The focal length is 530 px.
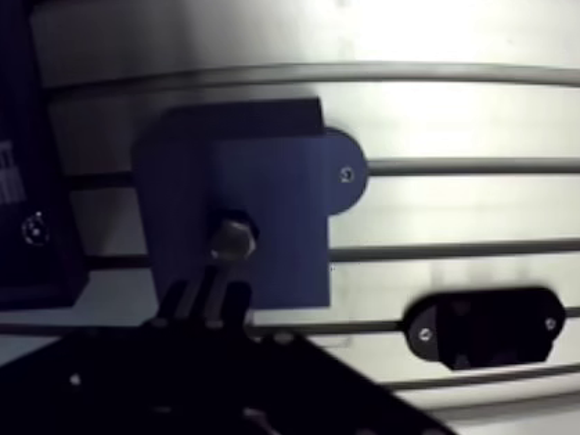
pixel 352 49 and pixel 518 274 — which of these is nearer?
pixel 352 49

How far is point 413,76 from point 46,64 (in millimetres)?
188

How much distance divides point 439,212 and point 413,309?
0.061 m

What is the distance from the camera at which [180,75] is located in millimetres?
255

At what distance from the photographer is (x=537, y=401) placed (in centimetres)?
33.4

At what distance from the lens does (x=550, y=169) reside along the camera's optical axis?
10.59 inches

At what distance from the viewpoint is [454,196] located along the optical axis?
0.273 metres

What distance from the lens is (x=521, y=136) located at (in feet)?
0.845

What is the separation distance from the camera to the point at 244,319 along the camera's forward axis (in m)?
0.148

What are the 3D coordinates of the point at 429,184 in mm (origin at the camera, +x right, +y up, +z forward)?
(73, 17, 271)

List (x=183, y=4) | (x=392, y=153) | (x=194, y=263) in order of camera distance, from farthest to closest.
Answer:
(x=392, y=153) > (x=183, y=4) > (x=194, y=263)

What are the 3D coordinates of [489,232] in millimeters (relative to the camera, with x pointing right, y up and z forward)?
(111, -8, 281)

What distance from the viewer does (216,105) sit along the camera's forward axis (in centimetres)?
25.0

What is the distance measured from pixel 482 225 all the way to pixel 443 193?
0.101 ft

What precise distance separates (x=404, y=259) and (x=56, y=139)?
0.203 metres

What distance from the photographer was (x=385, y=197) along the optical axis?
0.901 feet

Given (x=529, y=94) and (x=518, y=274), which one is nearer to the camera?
(x=529, y=94)

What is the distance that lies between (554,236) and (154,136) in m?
0.225

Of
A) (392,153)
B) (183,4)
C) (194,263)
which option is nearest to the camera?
(194,263)

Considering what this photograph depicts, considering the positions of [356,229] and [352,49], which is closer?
[352,49]

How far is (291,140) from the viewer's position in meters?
0.192

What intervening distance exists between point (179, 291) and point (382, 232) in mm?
148

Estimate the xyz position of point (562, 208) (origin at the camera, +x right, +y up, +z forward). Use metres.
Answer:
(0.155, 0.006, 0.274)
